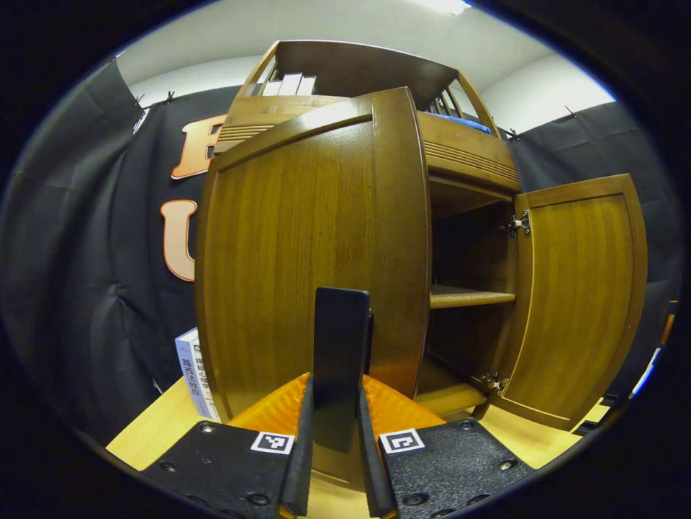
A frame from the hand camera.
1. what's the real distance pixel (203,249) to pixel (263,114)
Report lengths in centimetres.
About 24.8cm apart.
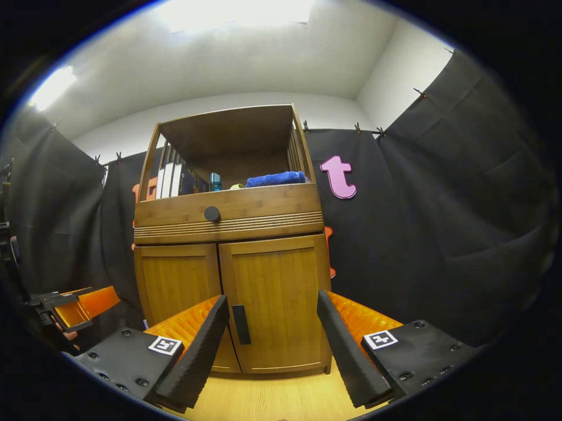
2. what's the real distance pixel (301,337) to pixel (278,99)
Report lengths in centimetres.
About 249.7cm apart.
